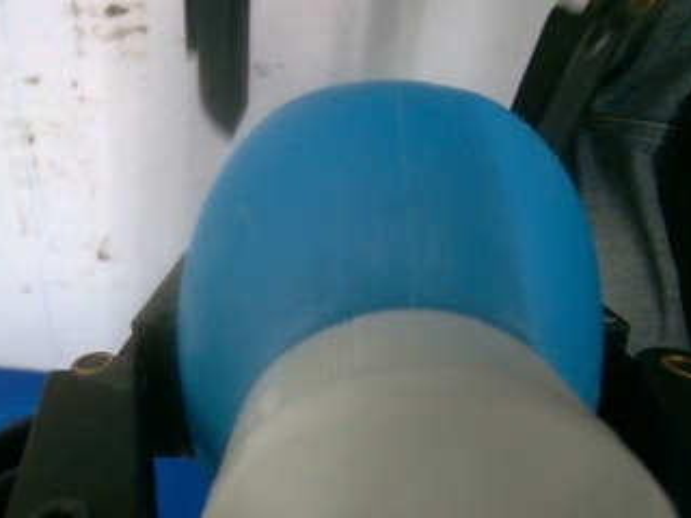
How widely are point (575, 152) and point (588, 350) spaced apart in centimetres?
36.5

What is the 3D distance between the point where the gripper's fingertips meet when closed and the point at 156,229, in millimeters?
194

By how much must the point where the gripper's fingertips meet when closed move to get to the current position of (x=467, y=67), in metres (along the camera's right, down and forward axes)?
(0.062, -0.107, 0.135)

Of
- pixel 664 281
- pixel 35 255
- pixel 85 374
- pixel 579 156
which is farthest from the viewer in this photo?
pixel 579 156

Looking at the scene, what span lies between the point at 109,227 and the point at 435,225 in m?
0.244

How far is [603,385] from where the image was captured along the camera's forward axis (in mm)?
93

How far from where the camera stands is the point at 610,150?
383 mm

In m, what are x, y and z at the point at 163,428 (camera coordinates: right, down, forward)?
(-0.036, 0.034, 0.091)

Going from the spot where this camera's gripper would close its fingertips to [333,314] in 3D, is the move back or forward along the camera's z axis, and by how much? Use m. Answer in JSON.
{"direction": "back", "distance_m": 0.037}

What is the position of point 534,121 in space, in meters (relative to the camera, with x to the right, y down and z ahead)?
(0.045, -0.033, 0.115)

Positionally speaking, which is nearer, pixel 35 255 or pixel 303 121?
pixel 303 121

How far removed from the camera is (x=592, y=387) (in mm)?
87

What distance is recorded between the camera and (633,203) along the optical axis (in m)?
0.374

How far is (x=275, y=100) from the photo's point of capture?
0.250 metres

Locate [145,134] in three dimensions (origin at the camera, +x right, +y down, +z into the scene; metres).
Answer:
(-0.111, -0.069, 0.253)

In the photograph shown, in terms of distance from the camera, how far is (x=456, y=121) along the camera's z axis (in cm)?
8.9

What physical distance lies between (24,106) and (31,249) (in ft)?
0.275

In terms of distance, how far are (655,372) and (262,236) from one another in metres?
0.073

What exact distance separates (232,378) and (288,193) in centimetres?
3.4

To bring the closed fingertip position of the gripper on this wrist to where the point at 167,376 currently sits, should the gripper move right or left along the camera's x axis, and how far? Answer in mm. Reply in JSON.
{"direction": "left", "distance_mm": 37}

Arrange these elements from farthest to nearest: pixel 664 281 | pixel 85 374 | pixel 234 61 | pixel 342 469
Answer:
pixel 664 281, pixel 234 61, pixel 85 374, pixel 342 469

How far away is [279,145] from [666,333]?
0.396m

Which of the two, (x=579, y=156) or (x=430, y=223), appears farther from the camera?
(x=579, y=156)

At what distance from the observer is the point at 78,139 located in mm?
253

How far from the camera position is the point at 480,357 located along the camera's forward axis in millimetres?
64

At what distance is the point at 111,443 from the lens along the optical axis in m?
0.065

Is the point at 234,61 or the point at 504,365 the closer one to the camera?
the point at 504,365
